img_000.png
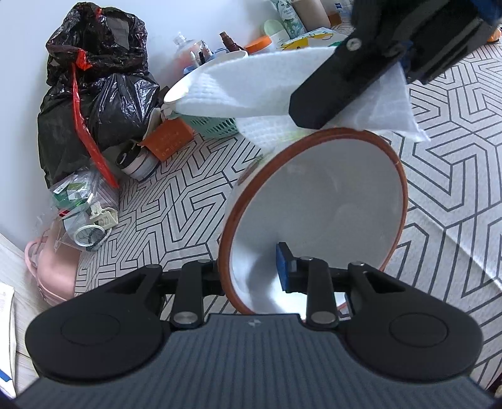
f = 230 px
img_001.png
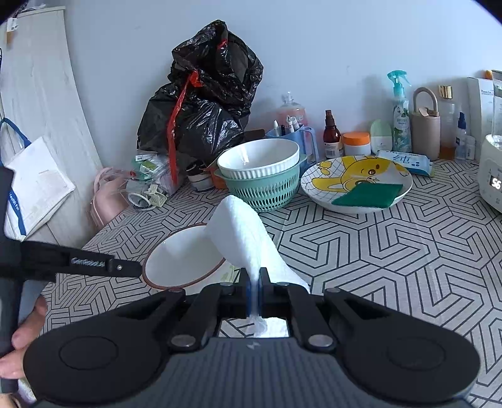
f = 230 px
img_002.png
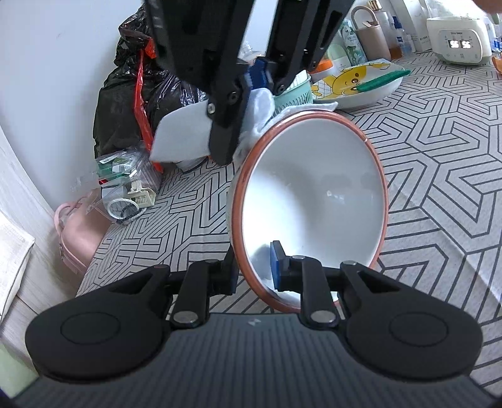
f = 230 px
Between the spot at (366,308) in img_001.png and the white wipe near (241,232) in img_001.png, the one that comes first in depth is the spot at (366,308) in img_001.png.
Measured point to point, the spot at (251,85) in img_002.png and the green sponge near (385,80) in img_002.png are 11 inches apart.
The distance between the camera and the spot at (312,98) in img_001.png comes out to 20 inches.
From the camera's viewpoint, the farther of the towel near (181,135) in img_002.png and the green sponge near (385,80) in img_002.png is the green sponge.
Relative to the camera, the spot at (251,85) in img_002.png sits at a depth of 4 inches.
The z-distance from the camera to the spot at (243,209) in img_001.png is 6 inches.
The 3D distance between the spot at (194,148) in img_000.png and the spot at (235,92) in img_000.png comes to 12 inches.
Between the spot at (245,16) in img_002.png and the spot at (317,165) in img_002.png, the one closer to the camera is the spot at (245,16) in img_002.png.
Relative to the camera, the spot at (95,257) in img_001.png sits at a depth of 6 inches.
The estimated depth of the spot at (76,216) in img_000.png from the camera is 13 inches.
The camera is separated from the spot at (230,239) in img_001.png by 6 inches.
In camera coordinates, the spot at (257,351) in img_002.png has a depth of 2 inches.
